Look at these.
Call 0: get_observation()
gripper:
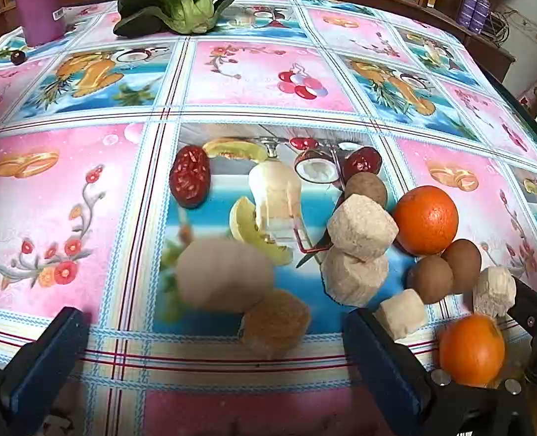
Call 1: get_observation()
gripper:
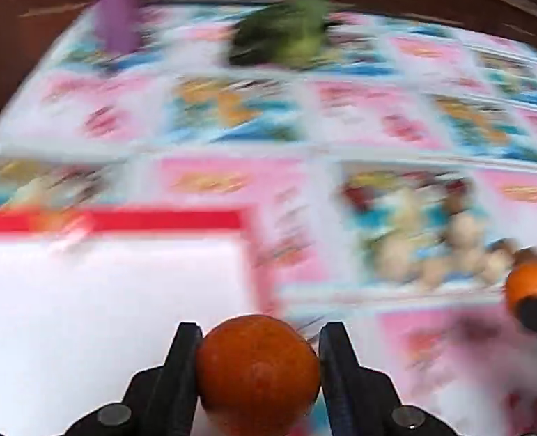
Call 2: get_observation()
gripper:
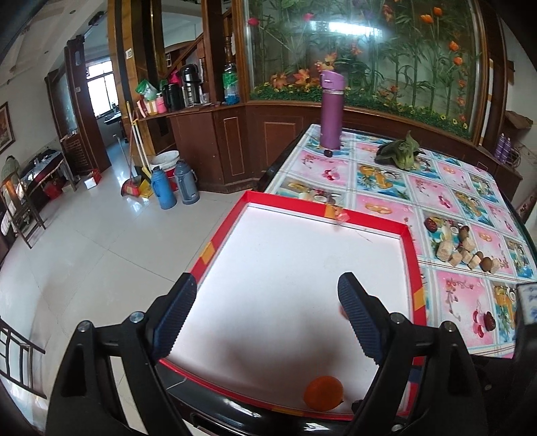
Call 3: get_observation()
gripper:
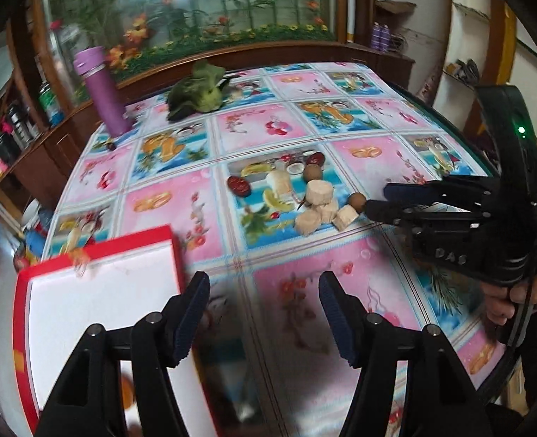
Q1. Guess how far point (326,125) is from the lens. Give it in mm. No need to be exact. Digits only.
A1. 311

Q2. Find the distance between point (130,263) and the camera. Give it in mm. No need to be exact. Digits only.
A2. 182

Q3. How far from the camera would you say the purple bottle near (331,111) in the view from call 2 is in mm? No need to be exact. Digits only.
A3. 467

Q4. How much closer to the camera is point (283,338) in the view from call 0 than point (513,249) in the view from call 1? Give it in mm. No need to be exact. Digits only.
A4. 187

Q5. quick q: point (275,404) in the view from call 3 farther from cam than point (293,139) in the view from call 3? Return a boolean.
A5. False

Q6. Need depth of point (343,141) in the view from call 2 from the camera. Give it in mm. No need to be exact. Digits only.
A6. 575

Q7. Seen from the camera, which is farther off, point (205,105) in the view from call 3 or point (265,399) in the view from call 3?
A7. point (205,105) in the view from call 3

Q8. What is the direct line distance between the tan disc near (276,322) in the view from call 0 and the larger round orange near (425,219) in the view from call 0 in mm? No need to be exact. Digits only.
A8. 79

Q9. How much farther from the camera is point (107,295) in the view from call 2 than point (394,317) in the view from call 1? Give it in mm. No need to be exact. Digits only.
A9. 713

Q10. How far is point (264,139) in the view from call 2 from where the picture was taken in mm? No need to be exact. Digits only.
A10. 1424

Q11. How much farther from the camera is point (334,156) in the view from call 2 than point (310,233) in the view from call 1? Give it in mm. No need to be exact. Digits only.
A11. 200

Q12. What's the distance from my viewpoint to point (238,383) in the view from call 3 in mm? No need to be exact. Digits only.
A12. 125

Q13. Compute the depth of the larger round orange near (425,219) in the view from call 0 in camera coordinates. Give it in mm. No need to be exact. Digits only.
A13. 123

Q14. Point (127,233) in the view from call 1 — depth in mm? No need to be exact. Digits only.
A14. 250

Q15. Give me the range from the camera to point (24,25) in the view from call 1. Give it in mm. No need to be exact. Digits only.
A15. 1111

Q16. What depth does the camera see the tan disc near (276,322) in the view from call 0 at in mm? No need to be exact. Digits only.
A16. 99

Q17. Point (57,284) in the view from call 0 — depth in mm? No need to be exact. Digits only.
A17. 105

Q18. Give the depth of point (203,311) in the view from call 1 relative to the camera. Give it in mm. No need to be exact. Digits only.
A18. 237

